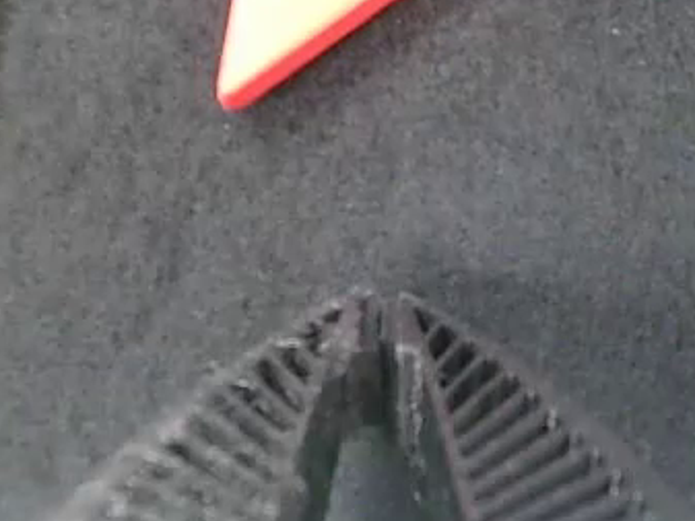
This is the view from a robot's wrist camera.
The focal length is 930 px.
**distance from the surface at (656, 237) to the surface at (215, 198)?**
6.5 cm

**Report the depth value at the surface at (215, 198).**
14.0 cm

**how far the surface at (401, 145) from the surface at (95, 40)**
4.8 cm

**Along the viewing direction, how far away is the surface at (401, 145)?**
13.7 cm

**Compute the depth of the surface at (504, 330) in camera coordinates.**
13.5 cm

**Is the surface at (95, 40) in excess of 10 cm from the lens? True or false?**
true

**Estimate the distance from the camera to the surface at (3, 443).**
14.5 cm

